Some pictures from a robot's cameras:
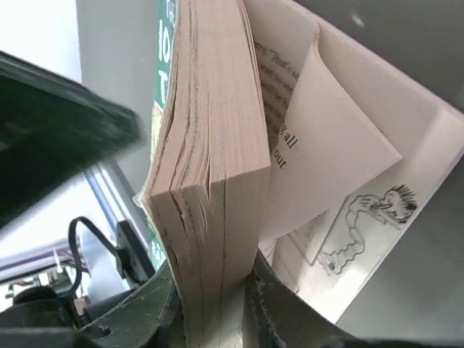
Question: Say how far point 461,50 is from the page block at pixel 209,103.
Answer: 6.3 centimeters.

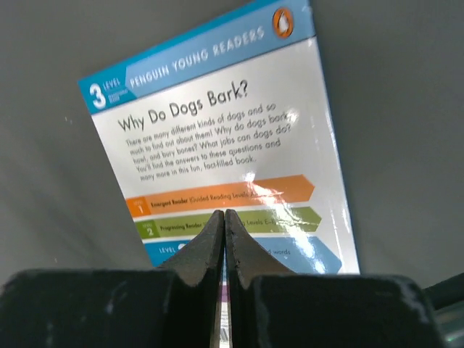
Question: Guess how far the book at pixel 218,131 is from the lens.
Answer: 16.5 centimeters.

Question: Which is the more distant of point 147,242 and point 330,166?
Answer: Point 147,242.

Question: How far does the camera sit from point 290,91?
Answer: 14.1 centimeters.

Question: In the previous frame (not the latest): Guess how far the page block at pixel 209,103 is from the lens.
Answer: 9.9 centimeters.

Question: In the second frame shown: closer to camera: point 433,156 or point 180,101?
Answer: Point 433,156.

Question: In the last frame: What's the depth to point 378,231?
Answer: 15.1 centimeters.

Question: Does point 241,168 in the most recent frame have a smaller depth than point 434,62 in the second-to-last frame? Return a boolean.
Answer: False

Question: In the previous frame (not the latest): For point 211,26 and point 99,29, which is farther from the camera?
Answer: Point 99,29.

